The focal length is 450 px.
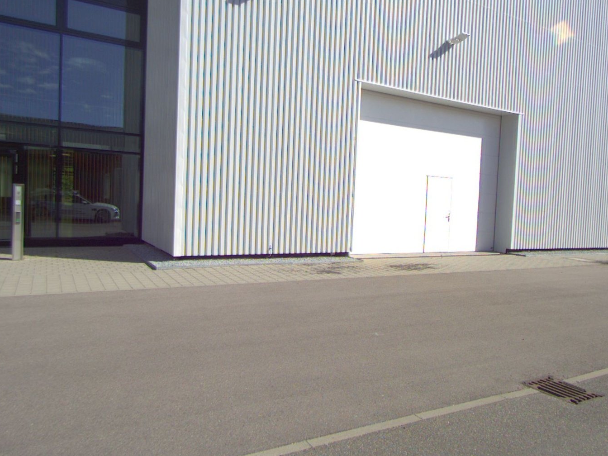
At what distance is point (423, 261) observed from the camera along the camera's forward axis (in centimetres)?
1122

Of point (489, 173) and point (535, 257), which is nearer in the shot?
point (535, 257)

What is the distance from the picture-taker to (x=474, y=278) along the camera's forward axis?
9270 mm

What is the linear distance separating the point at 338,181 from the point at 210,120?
3.59m

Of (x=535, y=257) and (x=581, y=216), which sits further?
(x=581, y=216)

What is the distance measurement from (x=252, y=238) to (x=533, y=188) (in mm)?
10396

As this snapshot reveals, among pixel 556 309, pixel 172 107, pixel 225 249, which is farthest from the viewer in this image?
pixel 225 249

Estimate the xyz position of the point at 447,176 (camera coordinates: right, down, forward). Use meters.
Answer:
(4.48, -1.57, 14.15)

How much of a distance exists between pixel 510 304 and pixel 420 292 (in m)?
1.40

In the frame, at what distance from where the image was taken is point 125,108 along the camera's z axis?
1471 cm

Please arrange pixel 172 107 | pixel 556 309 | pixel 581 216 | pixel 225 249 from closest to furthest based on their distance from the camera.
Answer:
pixel 556 309 → pixel 172 107 → pixel 225 249 → pixel 581 216

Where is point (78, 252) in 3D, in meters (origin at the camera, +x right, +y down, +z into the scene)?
(-5.21, 0.53, 10.07)

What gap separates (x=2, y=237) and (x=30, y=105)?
3.30m

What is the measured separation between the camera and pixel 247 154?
9.96 meters

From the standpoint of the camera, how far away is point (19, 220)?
36.1 ft

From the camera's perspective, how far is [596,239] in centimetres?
1760

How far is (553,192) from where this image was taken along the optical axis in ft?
52.5

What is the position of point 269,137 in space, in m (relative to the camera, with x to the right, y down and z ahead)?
(-0.81, -2.01, 10.20)

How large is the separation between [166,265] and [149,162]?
3.85m

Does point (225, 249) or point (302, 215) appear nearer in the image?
point (225, 249)

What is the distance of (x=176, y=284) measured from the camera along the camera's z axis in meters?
7.08

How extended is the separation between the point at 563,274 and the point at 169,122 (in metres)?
9.57

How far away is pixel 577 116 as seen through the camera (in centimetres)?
1642
